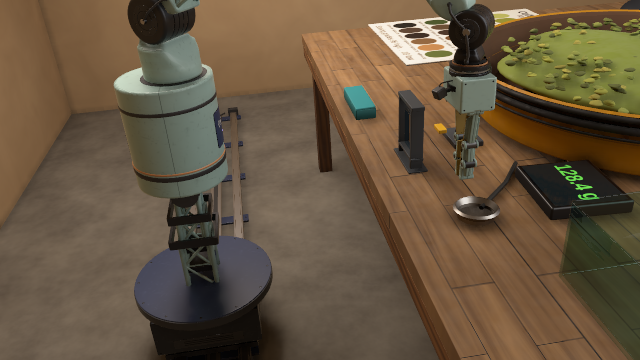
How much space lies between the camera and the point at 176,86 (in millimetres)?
1606

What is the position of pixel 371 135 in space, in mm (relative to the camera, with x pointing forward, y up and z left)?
(1809, 142, -164)

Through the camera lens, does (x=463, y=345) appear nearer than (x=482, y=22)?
Yes

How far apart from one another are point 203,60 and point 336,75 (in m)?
2.17

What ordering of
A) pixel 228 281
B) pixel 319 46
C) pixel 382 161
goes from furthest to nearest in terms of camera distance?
pixel 319 46
pixel 228 281
pixel 382 161

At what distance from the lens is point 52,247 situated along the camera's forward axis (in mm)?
2731

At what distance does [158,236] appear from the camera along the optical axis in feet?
9.05

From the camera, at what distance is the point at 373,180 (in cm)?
155.4

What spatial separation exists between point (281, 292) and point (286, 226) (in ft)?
1.60

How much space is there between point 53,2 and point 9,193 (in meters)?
1.54

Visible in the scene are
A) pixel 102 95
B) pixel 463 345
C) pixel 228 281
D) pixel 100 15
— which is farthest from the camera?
pixel 102 95

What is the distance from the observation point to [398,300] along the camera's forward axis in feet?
7.39

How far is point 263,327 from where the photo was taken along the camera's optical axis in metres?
2.17

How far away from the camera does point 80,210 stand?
9.913 feet

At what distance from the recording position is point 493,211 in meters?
1.36

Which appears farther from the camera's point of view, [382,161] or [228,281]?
[228,281]

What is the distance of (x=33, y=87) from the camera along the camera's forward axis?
3598 millimetres

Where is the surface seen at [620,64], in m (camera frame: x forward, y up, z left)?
(1.737, 0.353, -0.918)

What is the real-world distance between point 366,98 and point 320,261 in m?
0.85

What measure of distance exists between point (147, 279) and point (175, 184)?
0.52m

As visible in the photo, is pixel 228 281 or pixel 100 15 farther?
pixel 100 15

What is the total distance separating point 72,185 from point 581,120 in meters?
2.79

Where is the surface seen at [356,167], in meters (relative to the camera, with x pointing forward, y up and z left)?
(1.794, 0.039, -0.115)
